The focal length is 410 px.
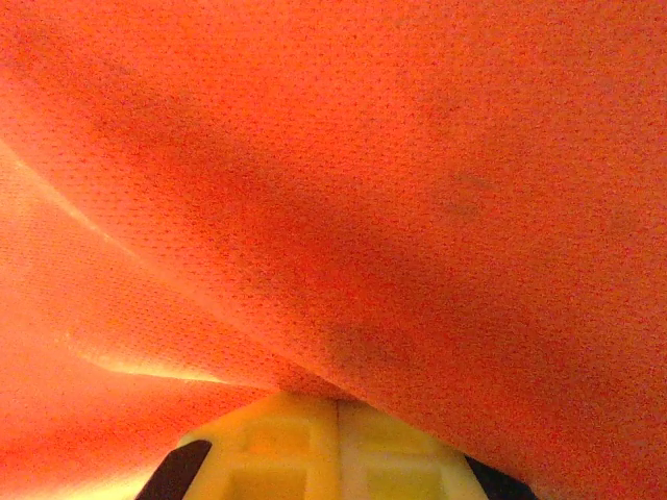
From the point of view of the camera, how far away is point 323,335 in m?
0.08

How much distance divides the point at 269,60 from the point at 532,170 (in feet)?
0.17

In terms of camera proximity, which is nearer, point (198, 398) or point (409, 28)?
point (409, 28)

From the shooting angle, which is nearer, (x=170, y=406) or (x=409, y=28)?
(x=409, y=28)

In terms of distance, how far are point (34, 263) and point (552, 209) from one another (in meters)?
0.12

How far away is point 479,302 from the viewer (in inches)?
3.04

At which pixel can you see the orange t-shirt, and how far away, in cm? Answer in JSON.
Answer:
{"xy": [345, 208], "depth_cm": 7.9}

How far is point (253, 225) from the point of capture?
8.0 centimetres

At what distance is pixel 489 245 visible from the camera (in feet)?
0.24

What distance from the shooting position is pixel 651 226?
2.62 inches

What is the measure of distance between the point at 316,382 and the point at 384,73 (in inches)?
2.41

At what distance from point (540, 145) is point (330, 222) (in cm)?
4.0

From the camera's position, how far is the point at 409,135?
0.07 m

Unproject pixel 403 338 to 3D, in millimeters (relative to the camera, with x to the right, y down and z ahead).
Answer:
(13, 16, 76)

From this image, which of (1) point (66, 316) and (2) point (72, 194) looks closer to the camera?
(2) point (72, 194)

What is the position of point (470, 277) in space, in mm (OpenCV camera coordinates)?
(26, 5, 77)

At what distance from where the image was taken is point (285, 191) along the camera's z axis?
81mm

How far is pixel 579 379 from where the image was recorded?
0.242 feet
